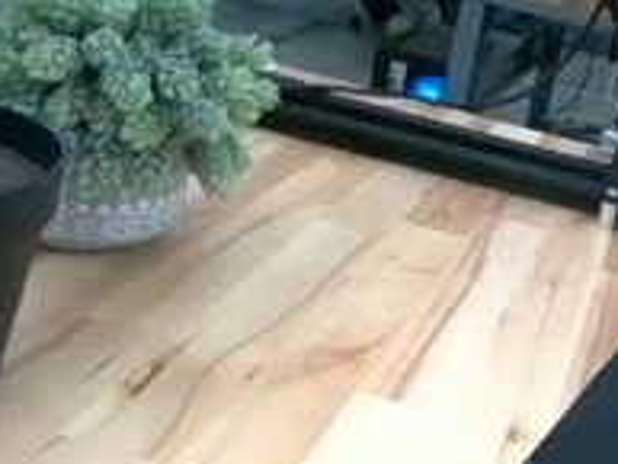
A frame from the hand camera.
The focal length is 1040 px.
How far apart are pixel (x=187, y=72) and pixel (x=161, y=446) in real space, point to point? Roughly 19.2 cm.
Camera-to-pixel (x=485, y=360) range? Roughly 51.8 cm.
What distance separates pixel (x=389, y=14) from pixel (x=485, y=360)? Roughly 323.2 cm.
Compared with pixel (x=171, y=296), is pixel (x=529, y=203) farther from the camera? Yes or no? Yes.
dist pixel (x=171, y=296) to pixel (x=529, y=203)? Roughly 30.3 cm.
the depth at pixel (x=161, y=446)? Roughly 42.7 cm.
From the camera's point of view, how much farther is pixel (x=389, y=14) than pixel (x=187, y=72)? Roughly 310.5 cm.
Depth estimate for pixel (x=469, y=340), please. Roughly 53.7 cm.
